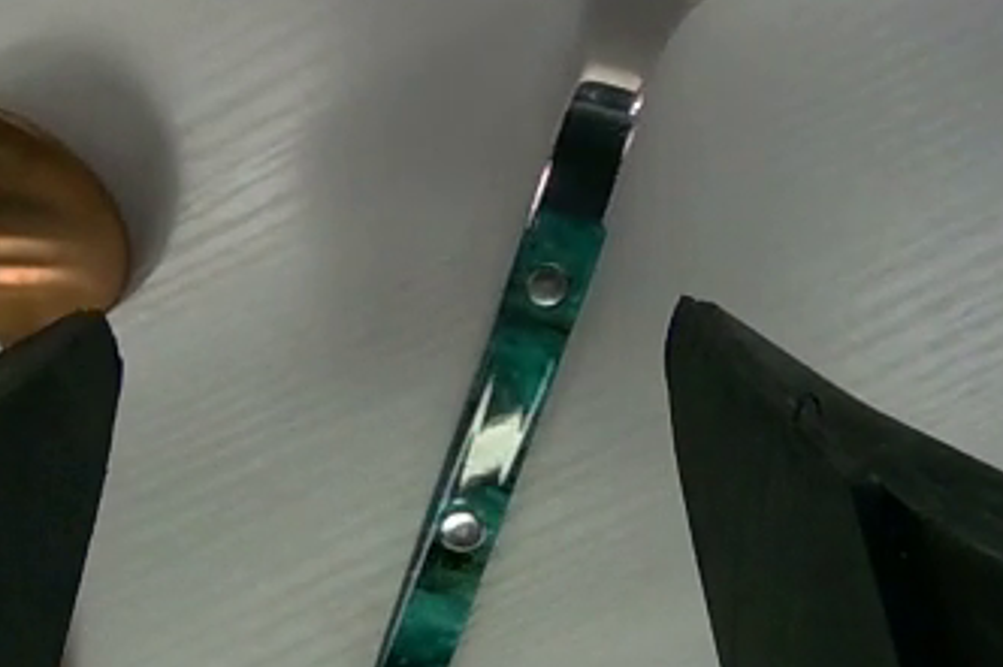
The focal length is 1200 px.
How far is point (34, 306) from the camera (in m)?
0.201
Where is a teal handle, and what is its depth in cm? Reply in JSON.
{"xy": [557, 255], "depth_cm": 19.2}
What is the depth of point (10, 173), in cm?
18.8
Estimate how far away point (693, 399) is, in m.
0.136
